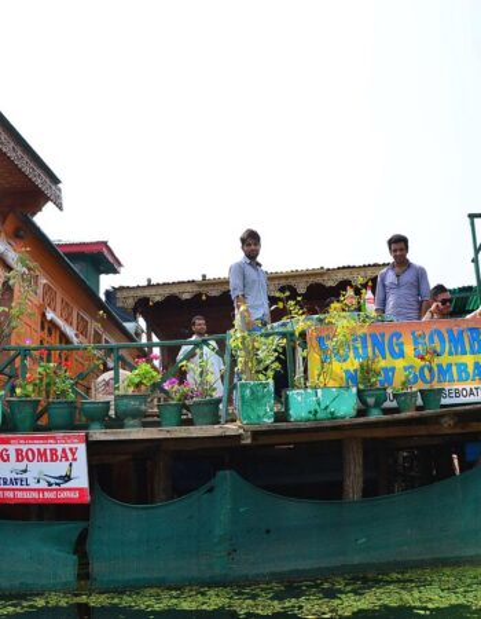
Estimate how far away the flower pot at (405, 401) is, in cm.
734.4
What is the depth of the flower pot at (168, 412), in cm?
744.5
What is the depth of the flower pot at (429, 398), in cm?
738.7
